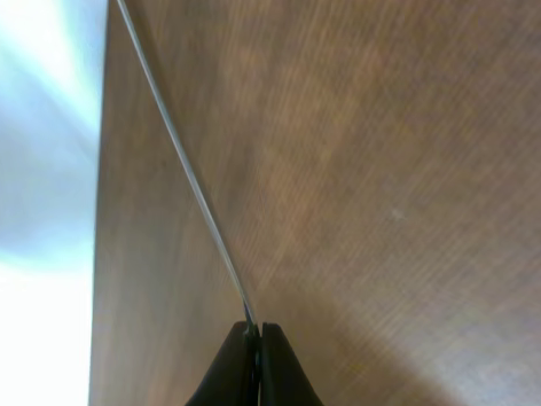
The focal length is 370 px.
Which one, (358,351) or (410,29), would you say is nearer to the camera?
(410,29)

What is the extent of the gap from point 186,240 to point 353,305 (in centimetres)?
11.7

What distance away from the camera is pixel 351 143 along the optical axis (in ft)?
0.52

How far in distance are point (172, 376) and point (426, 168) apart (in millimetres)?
309

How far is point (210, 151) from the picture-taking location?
204mm

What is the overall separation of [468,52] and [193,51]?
0.12 m

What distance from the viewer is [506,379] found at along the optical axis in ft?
0.55

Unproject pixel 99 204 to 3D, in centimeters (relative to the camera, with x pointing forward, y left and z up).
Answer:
(29.1, 13.7, -0.1)

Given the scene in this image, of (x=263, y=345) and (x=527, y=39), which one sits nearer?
(x=263, y=345)

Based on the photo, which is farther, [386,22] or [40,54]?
[40,54]

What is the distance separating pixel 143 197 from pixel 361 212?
154 millimetres

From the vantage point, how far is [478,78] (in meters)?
0.13

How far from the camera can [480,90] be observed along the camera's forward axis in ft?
0.42

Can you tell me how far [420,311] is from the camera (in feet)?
0.58

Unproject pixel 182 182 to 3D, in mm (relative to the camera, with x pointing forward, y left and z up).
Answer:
(226, 54, 12)

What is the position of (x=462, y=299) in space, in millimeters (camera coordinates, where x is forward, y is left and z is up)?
(162, -82, -42)

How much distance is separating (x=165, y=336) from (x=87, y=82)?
0.705 ft

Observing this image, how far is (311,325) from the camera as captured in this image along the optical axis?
0.22 m

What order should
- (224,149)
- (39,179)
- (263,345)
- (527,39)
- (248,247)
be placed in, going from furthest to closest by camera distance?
(39,179), (248,247), (224,149), (527,39), (263,345)

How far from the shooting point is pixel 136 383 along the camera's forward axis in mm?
403

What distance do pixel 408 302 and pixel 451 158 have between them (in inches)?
2.85

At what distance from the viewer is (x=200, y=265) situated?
0.825 ft

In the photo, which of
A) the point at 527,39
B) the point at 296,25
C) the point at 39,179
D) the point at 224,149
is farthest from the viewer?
the point at 39,179
